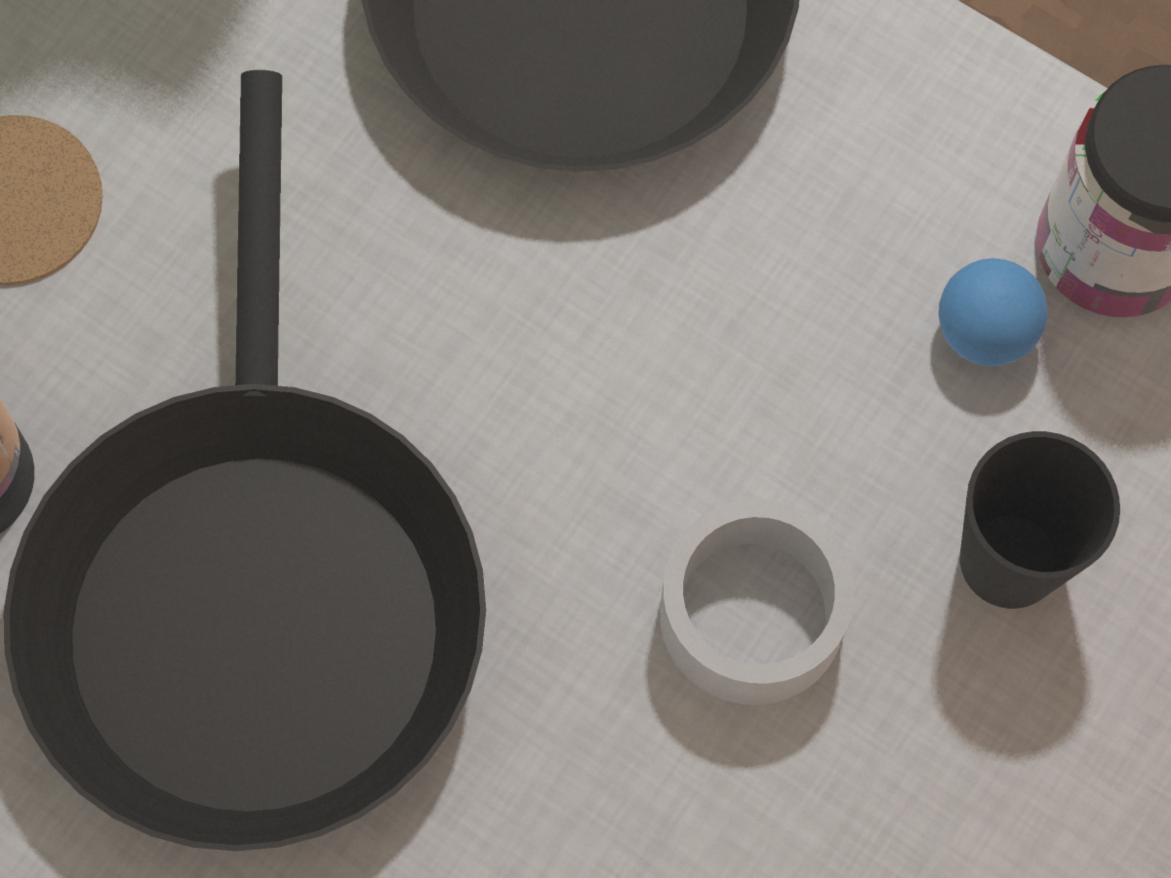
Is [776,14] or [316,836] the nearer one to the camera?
[316,836]

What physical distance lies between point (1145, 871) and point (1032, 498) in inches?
7.70

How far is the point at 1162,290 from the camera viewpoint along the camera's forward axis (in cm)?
135.8

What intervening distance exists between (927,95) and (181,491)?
1.518 ft

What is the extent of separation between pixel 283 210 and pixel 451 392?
14.0 cm

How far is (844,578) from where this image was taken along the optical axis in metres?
1.297

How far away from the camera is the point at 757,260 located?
4.602 ft

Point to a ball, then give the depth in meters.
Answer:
[992,312], 1.336 meters

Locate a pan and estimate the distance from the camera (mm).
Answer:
(245,590), 1337 mm

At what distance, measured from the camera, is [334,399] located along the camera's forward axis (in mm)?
1327

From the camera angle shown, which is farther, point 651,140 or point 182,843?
point 651,140

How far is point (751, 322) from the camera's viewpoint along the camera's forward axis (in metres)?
1.391

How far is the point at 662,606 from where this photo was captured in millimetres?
1311

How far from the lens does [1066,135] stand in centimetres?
142.8

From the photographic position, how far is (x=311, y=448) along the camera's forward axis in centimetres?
135.1

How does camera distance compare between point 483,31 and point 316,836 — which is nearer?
point 316,836

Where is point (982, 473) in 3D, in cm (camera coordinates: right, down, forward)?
(19.5, 1.7, 127.3)

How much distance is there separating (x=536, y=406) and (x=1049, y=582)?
11.41 inches

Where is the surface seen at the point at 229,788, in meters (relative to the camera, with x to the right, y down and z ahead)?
(-0.179, 0.176, 1.304)
